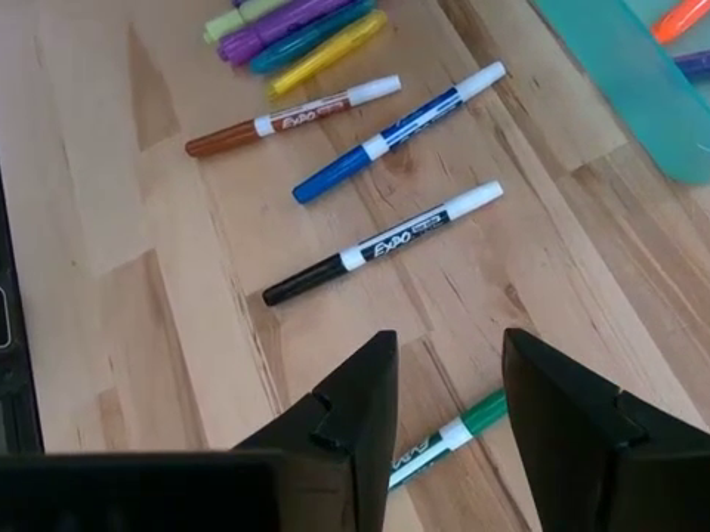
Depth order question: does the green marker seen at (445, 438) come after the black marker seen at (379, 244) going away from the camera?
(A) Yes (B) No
B

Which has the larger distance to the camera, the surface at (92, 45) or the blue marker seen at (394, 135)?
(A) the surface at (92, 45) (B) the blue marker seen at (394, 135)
A

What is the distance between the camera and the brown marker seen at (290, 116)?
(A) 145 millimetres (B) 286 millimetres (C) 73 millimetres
B

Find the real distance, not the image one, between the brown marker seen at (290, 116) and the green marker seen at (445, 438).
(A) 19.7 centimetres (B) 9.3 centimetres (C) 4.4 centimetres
A

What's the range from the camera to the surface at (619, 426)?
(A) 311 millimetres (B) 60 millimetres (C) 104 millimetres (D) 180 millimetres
B

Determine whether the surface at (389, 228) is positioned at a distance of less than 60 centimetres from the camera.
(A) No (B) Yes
B

